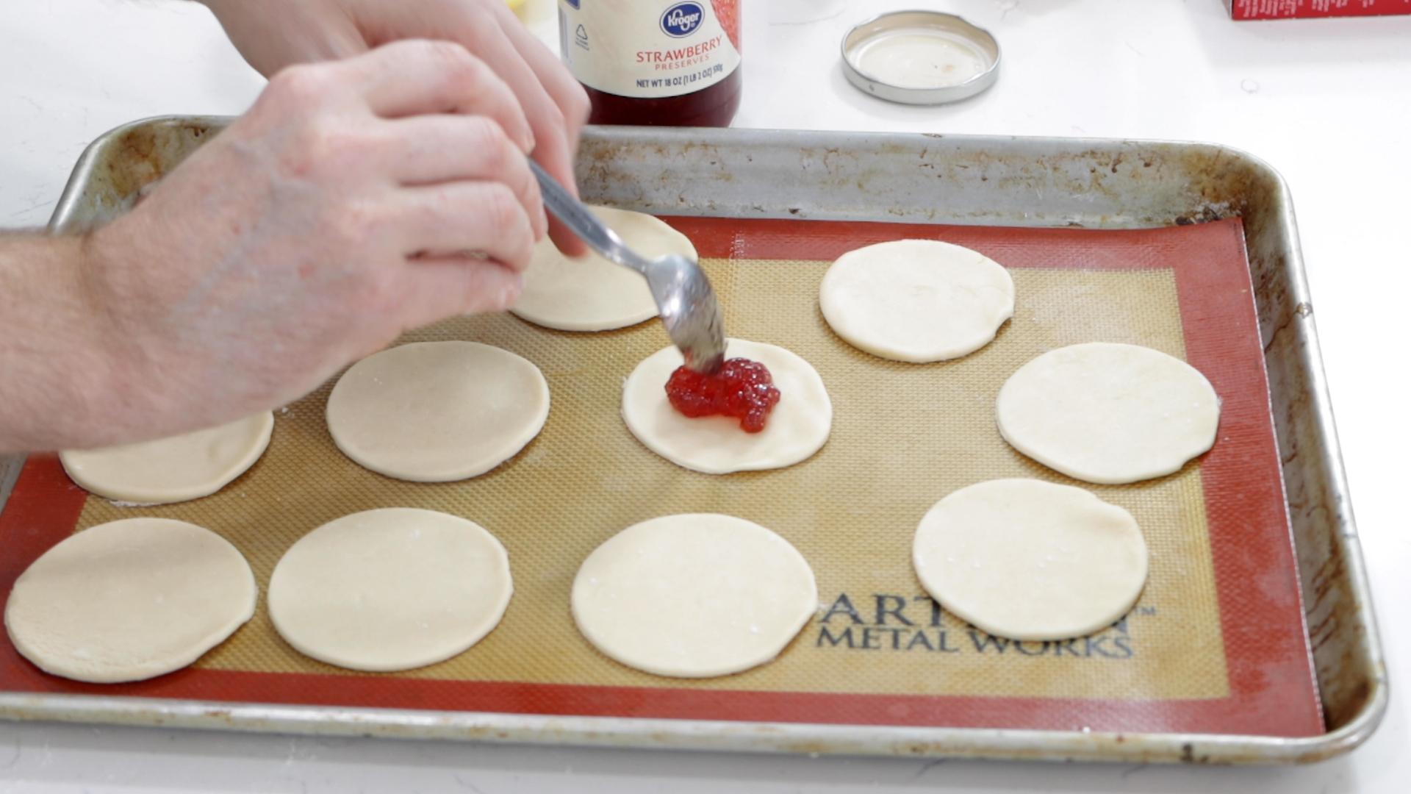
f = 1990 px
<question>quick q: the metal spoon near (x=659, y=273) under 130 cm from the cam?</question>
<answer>Yes.</answer>
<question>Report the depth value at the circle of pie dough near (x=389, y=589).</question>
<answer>63.4 cm.</answer>
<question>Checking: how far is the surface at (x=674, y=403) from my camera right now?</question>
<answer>68.9 cm.</answer>
